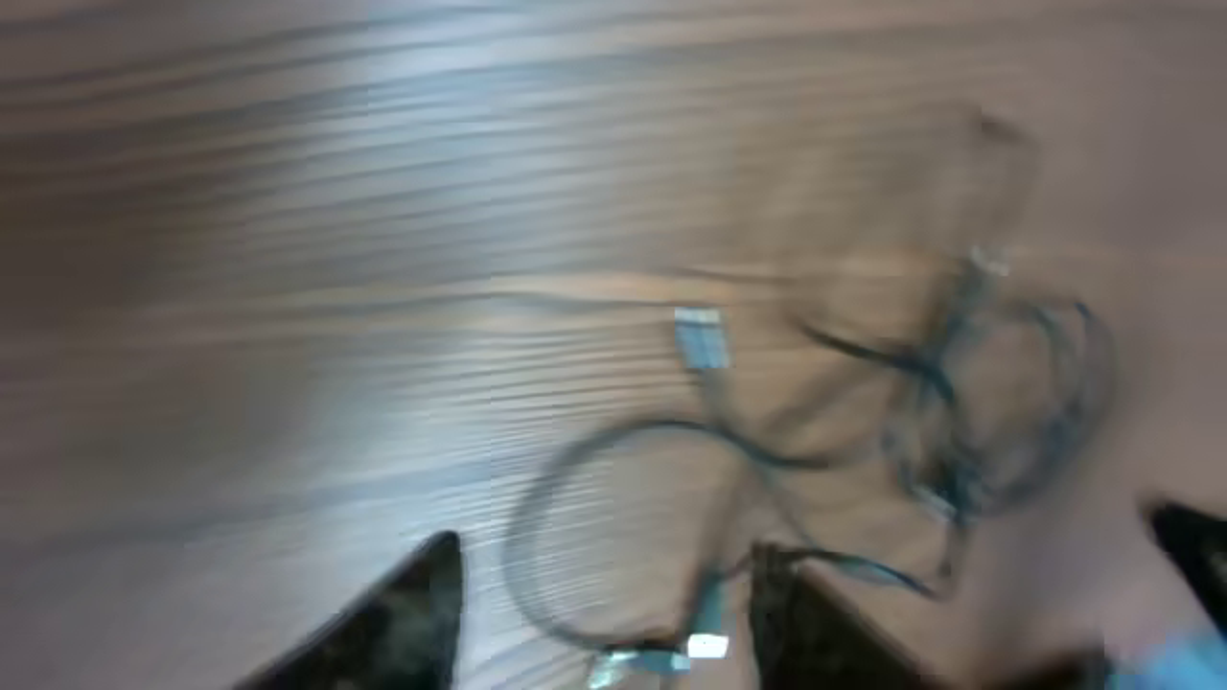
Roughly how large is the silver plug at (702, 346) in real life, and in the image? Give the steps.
Actual span ≈ 2.7 cm
Opposite edges: (702, 307), (702, 368)
Span in the image = 368 - 307 = 61 px
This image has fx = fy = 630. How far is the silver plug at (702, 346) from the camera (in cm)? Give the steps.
Depth = focal length × actual span / span in the image = 630 × 2.7 / 61 = 27.9 cm
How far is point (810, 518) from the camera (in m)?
0.33
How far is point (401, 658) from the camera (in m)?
0.07
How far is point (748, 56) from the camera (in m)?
0.23
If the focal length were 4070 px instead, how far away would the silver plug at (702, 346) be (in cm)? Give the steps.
Depth = focal length × actual span / span in the image = 4070 × 2.7 / 61 = 180.1 cm
